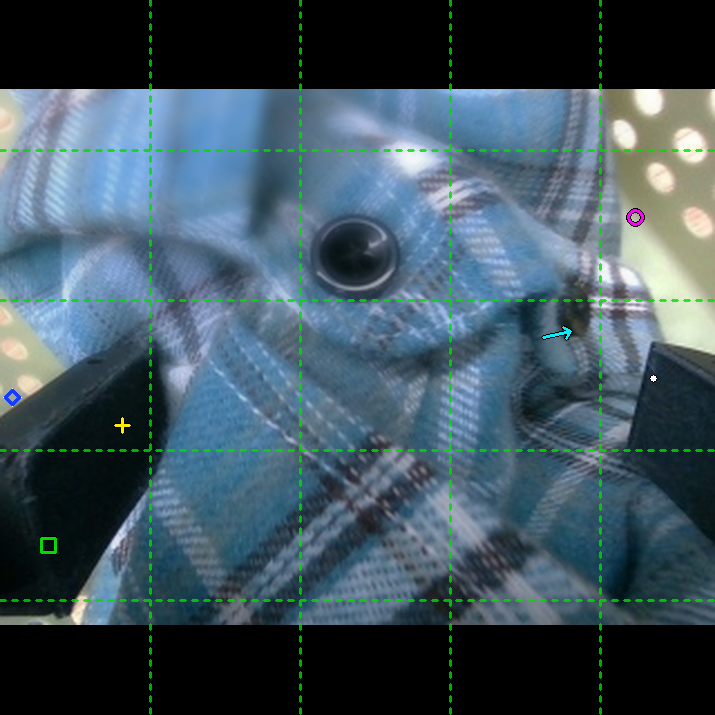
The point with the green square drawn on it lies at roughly 6.1 cm from the camera.
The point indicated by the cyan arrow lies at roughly 9.4 cm from the camera.
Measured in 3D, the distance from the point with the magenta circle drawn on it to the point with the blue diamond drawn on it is 19.9 cm.
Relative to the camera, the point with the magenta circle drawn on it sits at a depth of 14.4 cm.
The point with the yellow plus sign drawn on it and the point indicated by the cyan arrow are 8.2 cm apart.
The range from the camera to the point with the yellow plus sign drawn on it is 7.7 cm.
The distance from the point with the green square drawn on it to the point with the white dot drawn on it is 9.6 cm.
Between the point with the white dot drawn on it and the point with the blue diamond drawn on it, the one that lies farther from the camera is the point with the blue diamond drawn on it.
